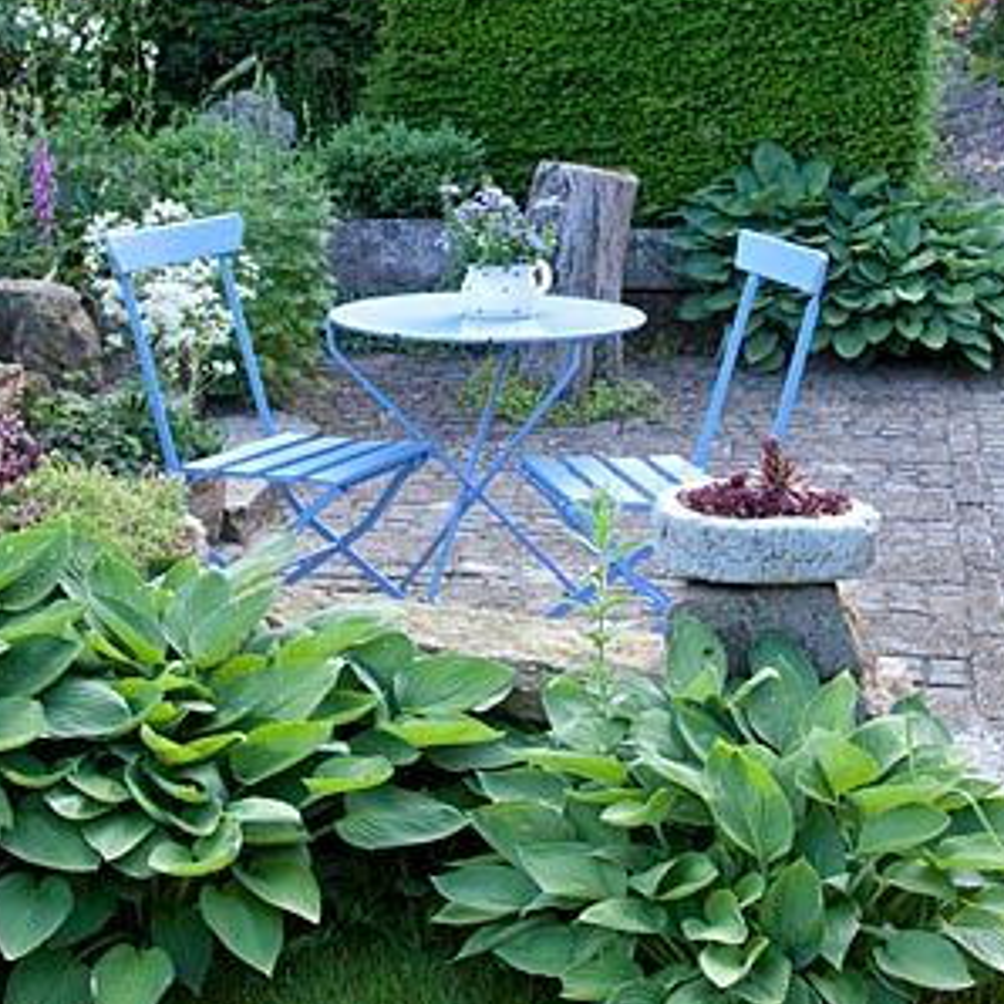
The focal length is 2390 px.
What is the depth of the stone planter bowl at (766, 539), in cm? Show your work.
Edges: (653, 538), (875, 547)
True size ~ 38.8 cm
Size in pixels = sqrt((875 - 653)**2 + (547 - 538)**2) = 222 px
Depth = focal length * true size / size in pixels = 2390 * 38.8 / 222 = 417.7 cm
